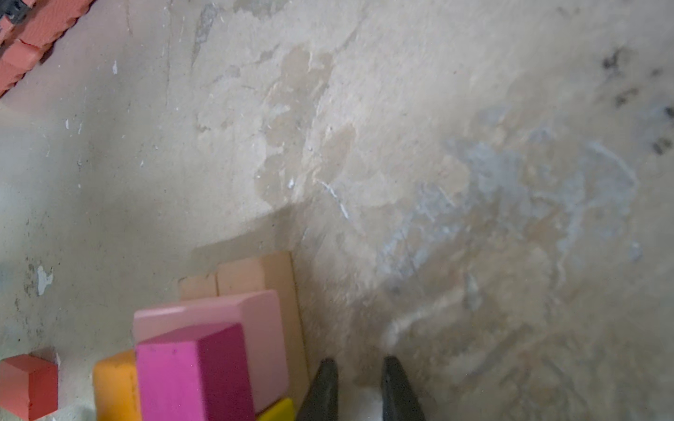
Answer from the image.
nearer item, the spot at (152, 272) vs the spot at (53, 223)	The spot at (152, 272).
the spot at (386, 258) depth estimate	101 mm.
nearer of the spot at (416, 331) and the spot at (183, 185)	The spot at (416, 331).
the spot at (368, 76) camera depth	104 mm.
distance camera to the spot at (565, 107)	74 mm.
